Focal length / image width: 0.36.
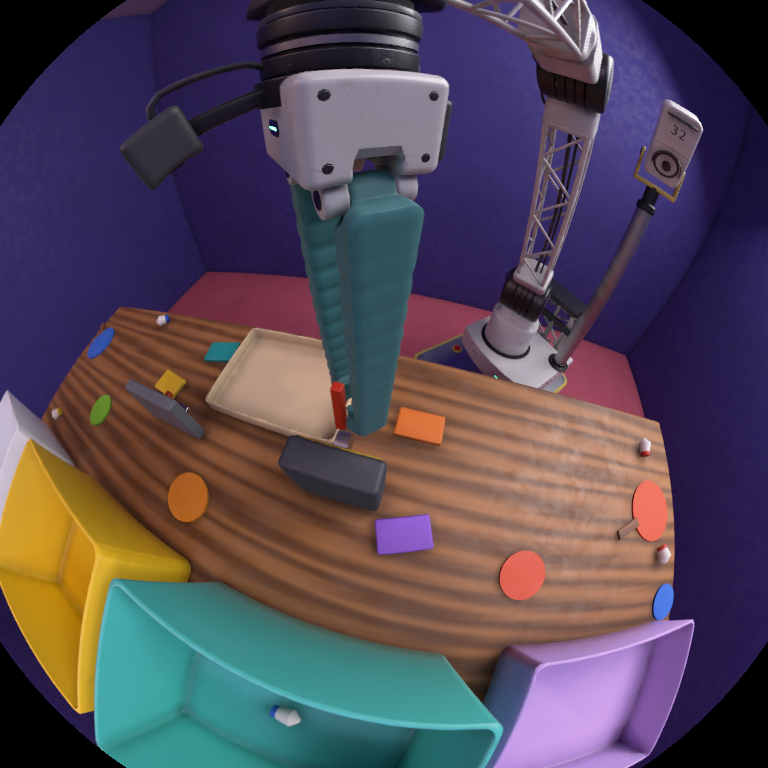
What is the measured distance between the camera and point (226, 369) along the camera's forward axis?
0.545m

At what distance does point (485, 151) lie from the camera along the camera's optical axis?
3.367 ft

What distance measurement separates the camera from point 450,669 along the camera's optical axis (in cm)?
21.7

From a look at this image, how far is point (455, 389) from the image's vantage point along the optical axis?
57.2 cm

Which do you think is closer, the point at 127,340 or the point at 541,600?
the point at 541,600

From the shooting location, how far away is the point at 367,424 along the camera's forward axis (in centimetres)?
28.9

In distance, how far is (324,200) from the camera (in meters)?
0.086

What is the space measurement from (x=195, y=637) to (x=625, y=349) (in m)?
2.684

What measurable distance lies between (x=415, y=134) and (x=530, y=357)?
40.60 inches

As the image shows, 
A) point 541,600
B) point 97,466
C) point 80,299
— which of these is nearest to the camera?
point 541,600

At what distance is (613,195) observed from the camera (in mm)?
913

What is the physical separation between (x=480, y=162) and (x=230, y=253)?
2051 mm

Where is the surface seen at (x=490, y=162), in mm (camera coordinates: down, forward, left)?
(-1169, 1068, -562)

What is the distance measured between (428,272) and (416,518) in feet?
5.535

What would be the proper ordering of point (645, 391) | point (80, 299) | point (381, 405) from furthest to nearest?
point (645, 391) > point (80, 299) > point (381, 405)

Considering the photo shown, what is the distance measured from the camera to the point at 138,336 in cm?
66.3

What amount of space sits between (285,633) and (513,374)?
945 mm

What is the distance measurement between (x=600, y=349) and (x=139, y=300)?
366.8 centimetres

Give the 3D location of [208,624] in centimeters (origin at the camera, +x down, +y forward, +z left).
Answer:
(24.8, 16.9, 18.1)

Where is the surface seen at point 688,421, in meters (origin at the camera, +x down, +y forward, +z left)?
(0.223, 0.928, -1.814)

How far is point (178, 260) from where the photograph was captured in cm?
181.1

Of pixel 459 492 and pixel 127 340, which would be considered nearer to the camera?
pixel 459 492

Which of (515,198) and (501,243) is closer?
(515,198)
